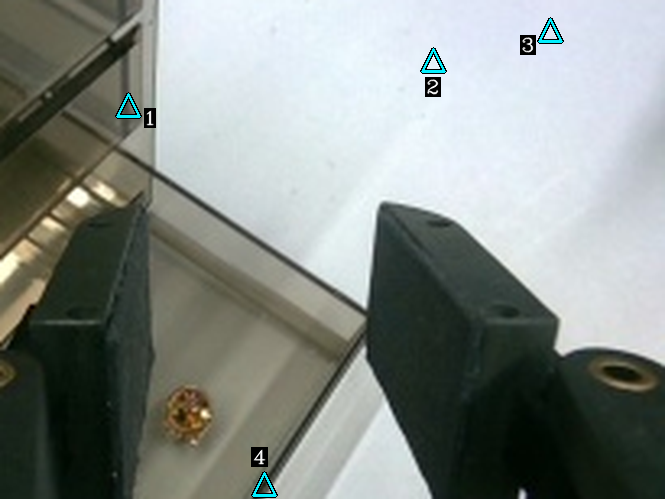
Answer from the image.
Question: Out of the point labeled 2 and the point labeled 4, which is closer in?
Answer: The point labeled 4

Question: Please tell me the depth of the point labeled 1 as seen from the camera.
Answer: About 154 mm

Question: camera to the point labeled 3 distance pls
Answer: About 274 mm

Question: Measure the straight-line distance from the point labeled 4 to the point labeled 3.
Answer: About 195 mm

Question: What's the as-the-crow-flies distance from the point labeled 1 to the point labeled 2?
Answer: About 131 mm

